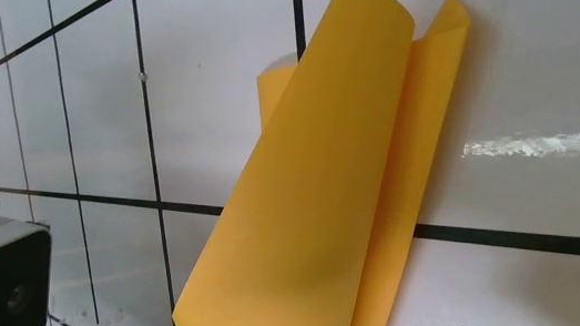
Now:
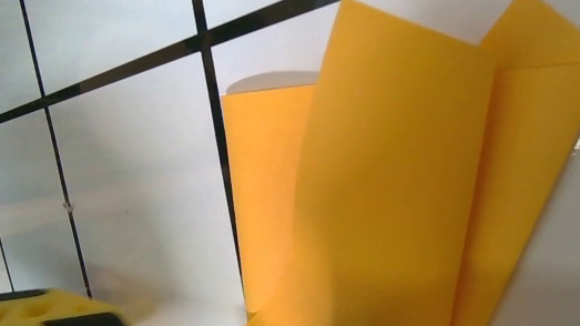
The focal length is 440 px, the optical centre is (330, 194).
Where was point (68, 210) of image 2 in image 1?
[142, 79]
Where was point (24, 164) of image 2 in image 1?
[103, 49]
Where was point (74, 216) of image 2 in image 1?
[147, 86]
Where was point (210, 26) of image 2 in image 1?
out of view
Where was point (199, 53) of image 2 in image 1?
out of view
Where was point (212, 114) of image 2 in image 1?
out of view
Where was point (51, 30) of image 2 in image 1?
out of view
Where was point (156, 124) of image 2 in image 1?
out of view
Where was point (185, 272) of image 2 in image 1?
[247, 107]
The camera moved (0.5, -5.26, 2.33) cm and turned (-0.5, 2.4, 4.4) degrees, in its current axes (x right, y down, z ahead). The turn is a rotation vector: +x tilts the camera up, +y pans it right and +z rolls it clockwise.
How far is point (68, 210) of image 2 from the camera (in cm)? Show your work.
Match in image 1: (142, 79)
Lens distortion: small
Corrected for the turn = (142, 79) rotated by (0.5, -2.4, -4.4) degrees = (111, 88)
Disparity in y = 88 - 210 = -122 px
Pixels from centre = 88 - 194 = -106 px
Depth = (focal length * move down - pixels from centre * move ahead) / disparity = (440 * (-5.26) - (-106) * 2.33) / (-122) = (-2314.4 - (-246.98)) / (-122) = -2067.42 / (-122) = 16.9 cm
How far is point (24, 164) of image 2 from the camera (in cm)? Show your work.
Match in image 1: (103, 49)
Lens distortion: small
Corrected for the turn = (103, 49) rotated by (0.5, -2.4, -4.4) degrees = (67, 60)
Disparity in y = 60 - 164 = -104 px
Pixels from centre = 60 - 194 = -134 px
Depth = (focal length * move down - pixels from centre * move ahead) / disparity = (440 * (-5.26) - (-134) * 2.33) / (-104) = (-2314.4 - (-312.22)) / (-104) = -2002.18 / (-104) = 19.3 cm
